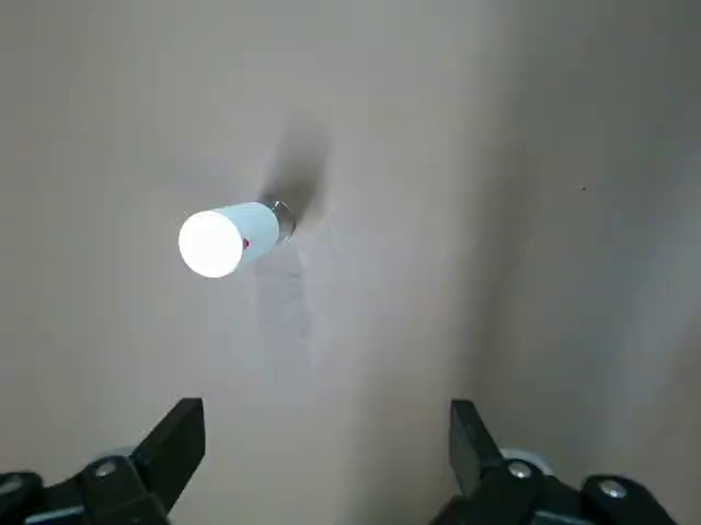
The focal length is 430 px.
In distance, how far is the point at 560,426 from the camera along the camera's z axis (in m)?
0.56

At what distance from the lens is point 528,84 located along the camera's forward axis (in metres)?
0.48

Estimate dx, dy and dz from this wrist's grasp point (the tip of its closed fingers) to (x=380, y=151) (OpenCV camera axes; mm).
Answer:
(42, -192, 355)

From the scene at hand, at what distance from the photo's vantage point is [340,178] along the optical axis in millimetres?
525

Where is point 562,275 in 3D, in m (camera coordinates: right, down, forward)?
(0.256, 0.008, 0.516)

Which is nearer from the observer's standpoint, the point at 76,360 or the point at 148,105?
the point at 148,105

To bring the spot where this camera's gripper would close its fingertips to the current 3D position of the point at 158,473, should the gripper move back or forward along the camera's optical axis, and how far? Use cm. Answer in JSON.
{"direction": "back", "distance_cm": 4.5}

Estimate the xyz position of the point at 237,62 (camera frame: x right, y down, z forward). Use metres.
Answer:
(-0.139, -0.249, 0.510)

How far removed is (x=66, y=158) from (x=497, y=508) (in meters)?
0.66

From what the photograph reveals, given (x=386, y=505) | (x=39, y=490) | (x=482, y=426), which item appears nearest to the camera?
(x=39, y=490)

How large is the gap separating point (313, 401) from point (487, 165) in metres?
0.39

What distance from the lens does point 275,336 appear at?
1.907 feet

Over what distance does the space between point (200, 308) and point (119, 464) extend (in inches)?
20.08

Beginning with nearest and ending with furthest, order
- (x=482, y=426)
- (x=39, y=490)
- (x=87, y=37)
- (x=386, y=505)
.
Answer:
(x=39, y=490) < (x=482, y=426) < (x=87, y=37) < (x=386, y=505)

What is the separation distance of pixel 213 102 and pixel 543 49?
1.280 feet

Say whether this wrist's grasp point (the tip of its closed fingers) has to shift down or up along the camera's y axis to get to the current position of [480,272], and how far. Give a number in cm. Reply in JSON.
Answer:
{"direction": "up", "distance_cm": 4.5}

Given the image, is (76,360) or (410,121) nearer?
(410,121)

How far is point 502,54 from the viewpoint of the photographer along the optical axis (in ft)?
1.55

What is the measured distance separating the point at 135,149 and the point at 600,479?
0.60 m

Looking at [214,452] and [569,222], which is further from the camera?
[214,452]

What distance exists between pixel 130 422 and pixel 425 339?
0.46 m

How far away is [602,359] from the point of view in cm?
53.2

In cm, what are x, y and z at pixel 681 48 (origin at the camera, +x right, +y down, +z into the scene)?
(35.1, -23.5, 45.1)

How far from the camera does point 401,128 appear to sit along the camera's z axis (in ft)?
1.65

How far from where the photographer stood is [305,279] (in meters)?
0.56

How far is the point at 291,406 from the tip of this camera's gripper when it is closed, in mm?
475

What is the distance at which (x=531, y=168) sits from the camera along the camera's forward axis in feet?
1.62
